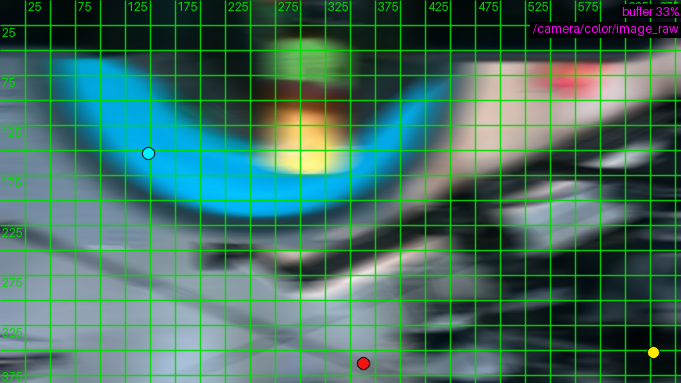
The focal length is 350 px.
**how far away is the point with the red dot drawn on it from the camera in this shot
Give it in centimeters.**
approx. 459.8 centimetres

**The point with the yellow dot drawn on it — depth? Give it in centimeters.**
approx. 26.9 centimetres

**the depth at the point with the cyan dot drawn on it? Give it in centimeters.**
approx. 19.8 centimetres

